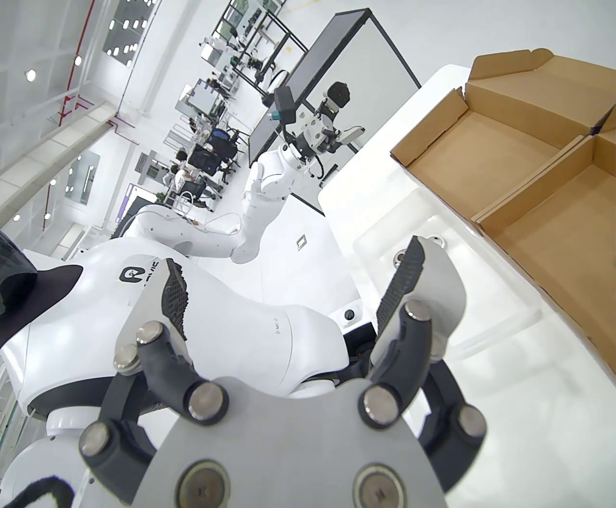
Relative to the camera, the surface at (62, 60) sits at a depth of 3.81m.
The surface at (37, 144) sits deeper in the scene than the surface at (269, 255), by 1.25m.
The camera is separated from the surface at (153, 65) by 4.16m.
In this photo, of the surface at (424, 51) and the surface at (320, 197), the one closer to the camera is the surface at (320, 197).
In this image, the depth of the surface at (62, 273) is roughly 0.36m.
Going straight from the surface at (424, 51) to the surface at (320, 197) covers 1.90m.
